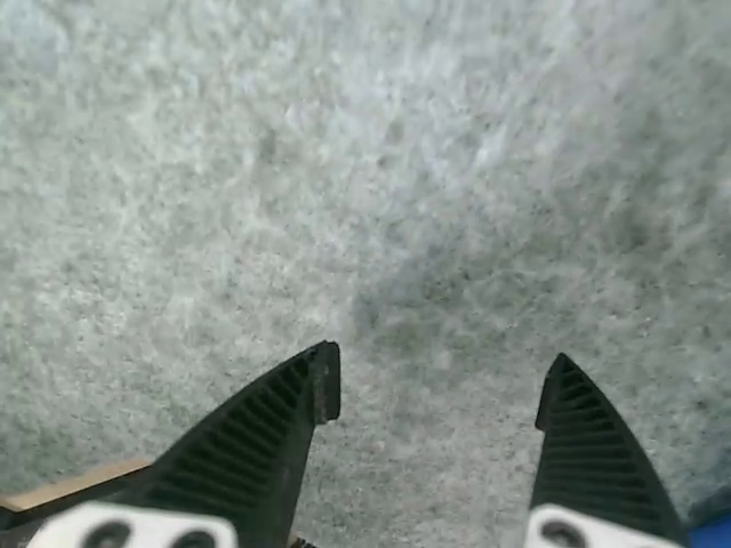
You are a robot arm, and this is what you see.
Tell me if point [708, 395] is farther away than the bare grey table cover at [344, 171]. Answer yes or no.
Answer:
Yes.
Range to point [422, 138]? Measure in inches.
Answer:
The camera is 4.3 inches from point [422, 138].
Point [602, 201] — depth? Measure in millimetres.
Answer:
Looks like 114 millimetres.
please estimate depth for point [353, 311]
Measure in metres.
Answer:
It's about 0.128 metres away.
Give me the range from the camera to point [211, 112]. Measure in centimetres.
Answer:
10.8 centimetres from the camera.
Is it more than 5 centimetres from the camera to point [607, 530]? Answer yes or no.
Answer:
Yes.
